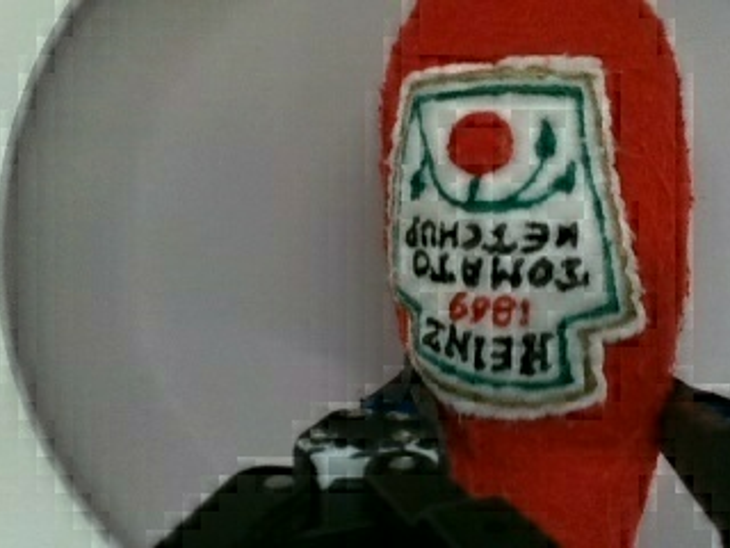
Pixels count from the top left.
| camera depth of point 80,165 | 0.182 m. |
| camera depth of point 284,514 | 0.098 m. |
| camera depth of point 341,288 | 0.187 m. |
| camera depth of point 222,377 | 0.190 m. |
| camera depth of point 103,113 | 0.180 m. |
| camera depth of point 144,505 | 0.190 m. |
